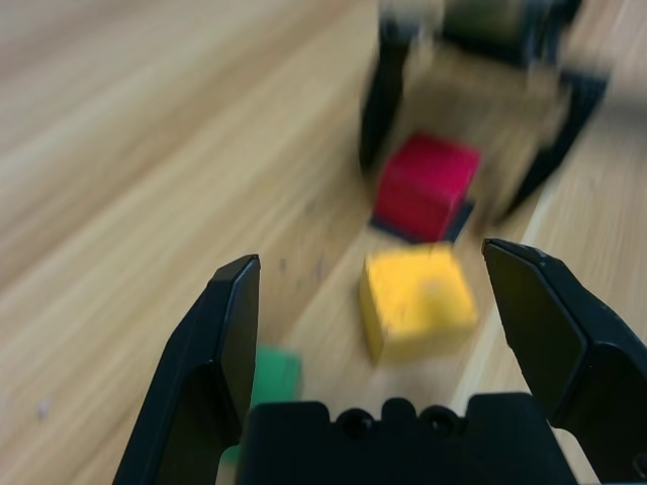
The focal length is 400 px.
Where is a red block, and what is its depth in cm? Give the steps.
Position in the image: (428, 176)
Edges: (403, 233), (443, 140)
Size in pixels = √((443 - 403)² + (233 - 140)²) = 101 px
True size ≈ 5.6 cm
Depth = focal length × true size / size in pixels = 400 × 5.6 / 101 = 22.2 cm
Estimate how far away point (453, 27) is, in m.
0.176
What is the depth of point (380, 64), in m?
0.201
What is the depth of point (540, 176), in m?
0.195
